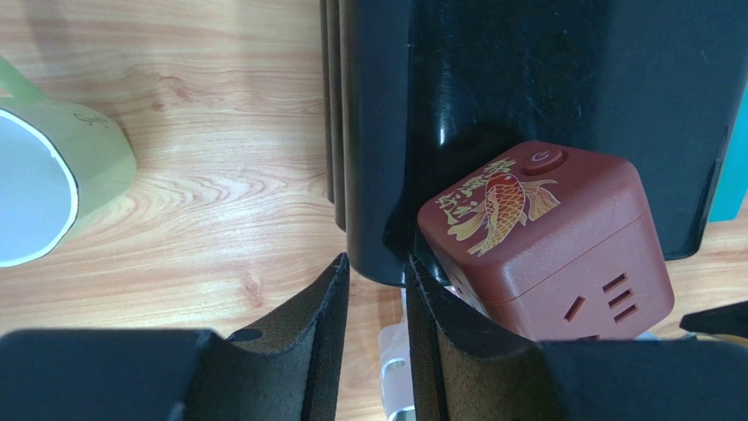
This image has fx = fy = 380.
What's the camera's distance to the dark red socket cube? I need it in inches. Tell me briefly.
The camera sees the dark red socket cube at a depth of 4.5 in.
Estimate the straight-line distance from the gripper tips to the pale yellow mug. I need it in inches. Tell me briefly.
Distance from the claw tips to the pale yellow mug is estimated at 6.7 in.
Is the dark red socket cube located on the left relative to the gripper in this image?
No.
